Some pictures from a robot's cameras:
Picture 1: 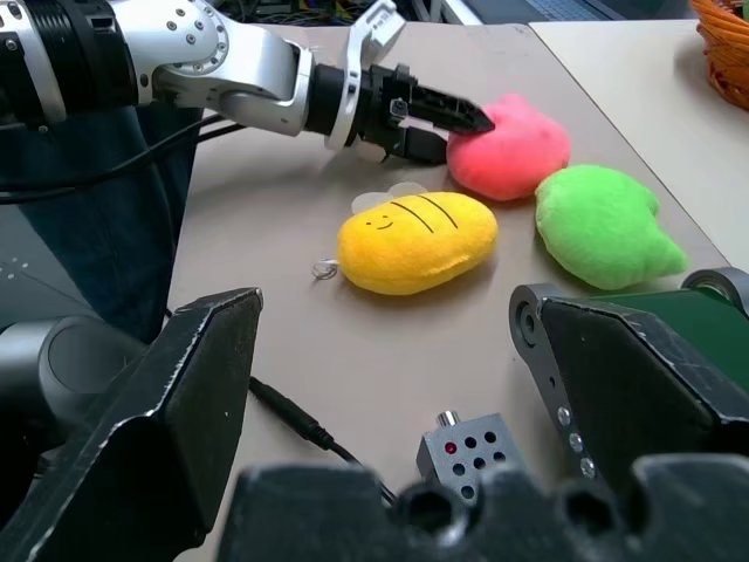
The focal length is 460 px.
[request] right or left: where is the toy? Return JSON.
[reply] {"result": "right"}
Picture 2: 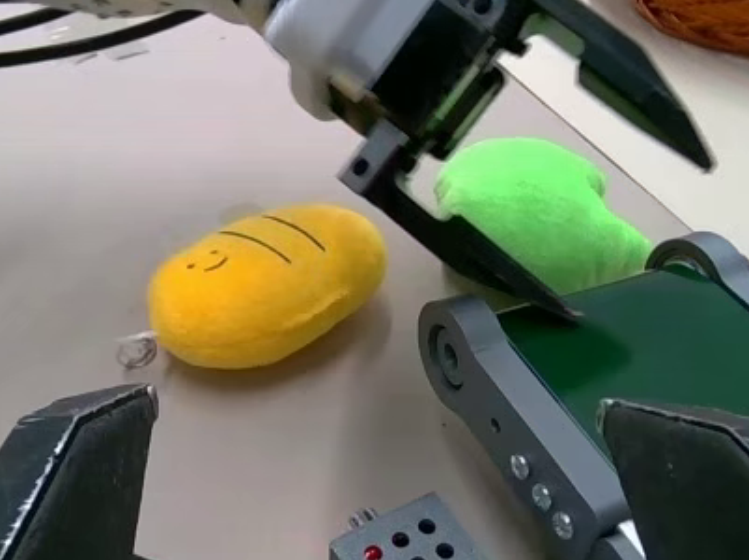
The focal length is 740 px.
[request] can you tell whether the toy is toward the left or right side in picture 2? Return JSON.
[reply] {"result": "left"}
